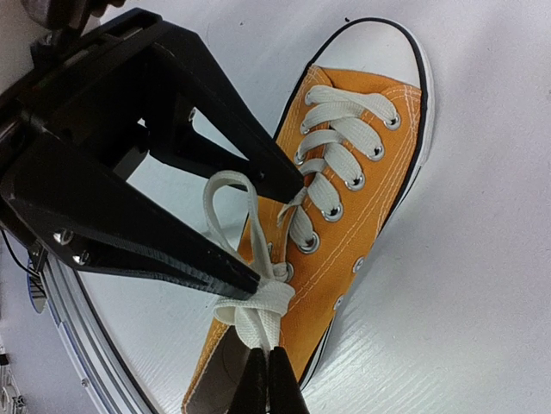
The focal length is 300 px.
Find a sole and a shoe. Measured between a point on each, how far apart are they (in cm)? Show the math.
Sole: pixel (425, 73), depth ≈ 12.8 cm
Shoe: pixel (355, 129), depth ≈ 12.6 cm
Offset across the image ≈ 5.4 cm
Depth offset = 12.8 - 12.6 = 0.2 cm
Straight-line distance = √(offset across the image² + depth offset²) = √(5.4² + 0.2²) = 5.4 cm
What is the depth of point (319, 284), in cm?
12.2
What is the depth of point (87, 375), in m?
0.266
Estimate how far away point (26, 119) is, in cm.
6.5
